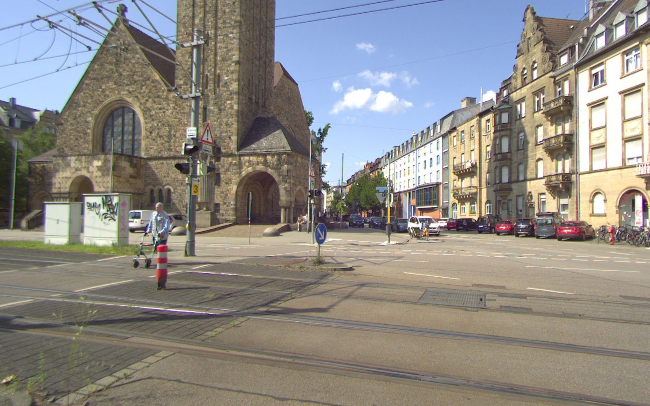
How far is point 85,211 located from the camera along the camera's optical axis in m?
16.6

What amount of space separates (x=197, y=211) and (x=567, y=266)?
3159 cm

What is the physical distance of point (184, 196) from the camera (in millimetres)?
37859

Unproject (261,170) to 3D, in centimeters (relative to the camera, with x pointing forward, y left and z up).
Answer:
(3808, 611, 298)

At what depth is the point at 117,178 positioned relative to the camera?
36.5m

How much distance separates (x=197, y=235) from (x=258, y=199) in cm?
1410

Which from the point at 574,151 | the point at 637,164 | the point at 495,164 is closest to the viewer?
the point at 637,164

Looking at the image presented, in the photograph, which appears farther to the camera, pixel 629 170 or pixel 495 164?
pixel 495 164

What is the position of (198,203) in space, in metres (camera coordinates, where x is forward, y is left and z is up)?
(37.02, 11.74, -0.05)

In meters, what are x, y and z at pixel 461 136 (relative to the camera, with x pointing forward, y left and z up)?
(59.86, -21.44, 9.99)

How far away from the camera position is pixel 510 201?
152 feet

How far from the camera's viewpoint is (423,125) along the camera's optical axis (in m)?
78.4

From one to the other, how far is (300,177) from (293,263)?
85.9 ft

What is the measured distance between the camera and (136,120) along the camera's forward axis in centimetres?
4082

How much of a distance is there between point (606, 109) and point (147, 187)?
1677 inches

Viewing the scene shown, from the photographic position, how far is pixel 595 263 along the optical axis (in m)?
12.2

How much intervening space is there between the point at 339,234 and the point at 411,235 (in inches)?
239

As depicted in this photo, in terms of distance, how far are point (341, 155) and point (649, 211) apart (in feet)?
88.1

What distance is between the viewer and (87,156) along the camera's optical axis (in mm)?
37044

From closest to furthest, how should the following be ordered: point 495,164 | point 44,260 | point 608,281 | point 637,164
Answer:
point 608,281 < point 44,260 < point 637,164 < point 495,164

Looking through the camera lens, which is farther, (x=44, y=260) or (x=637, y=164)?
(x=637, y=164)

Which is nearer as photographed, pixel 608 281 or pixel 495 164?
pixel 608 281

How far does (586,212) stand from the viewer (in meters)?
34.1
